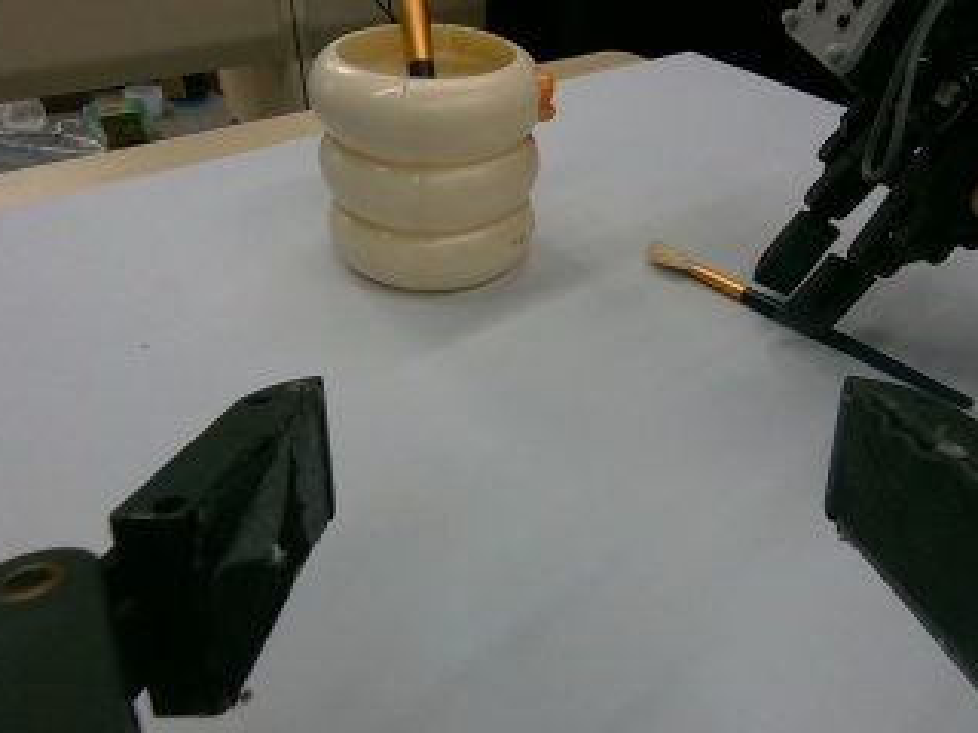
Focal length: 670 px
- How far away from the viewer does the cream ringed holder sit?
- 274 mm
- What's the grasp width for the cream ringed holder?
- 97 mm
